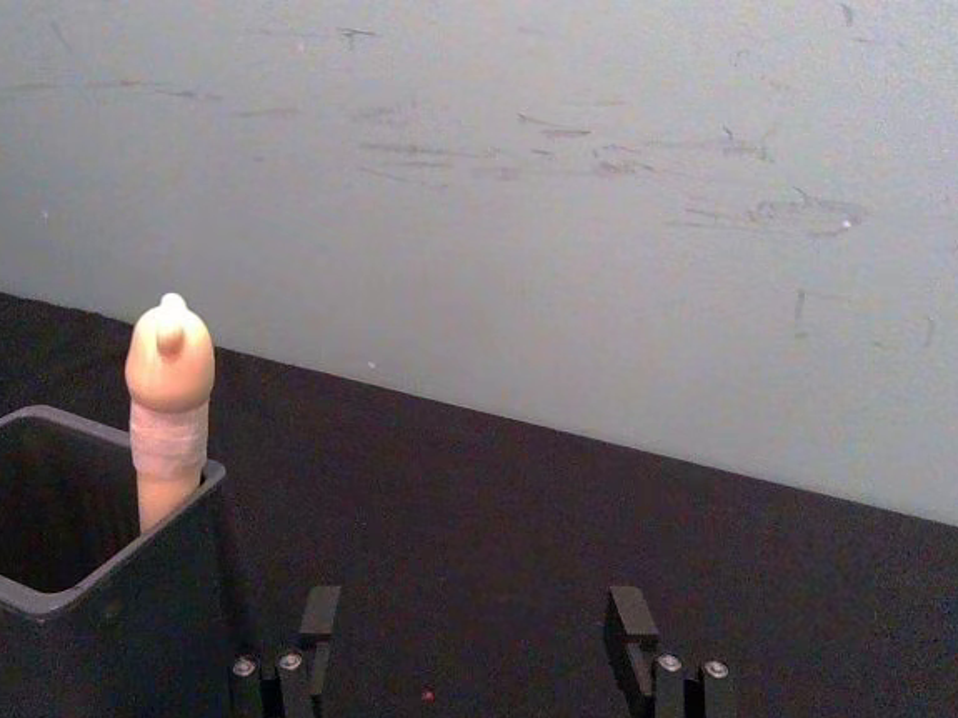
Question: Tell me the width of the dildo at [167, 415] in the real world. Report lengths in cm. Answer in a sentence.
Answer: I'd say 1.5 cm.

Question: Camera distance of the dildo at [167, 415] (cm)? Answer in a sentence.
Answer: I'd estimate 12.9 cm.

